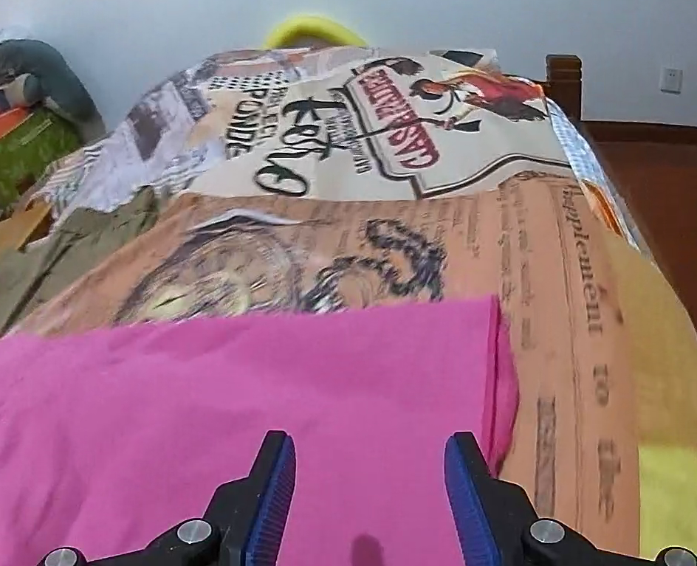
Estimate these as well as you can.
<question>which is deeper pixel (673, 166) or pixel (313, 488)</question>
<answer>pixel (673, 166)</answer>
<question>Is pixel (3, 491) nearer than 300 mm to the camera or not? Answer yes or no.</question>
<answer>yes</answer>
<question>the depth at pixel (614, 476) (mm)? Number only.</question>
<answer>161</answer>
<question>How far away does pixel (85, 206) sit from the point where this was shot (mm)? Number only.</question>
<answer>606</answer>
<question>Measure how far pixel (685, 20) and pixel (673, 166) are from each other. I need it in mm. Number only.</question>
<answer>554</answer>
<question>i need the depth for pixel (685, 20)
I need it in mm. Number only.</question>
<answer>1048</answer>
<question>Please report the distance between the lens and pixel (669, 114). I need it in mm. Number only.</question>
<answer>1307</answer>
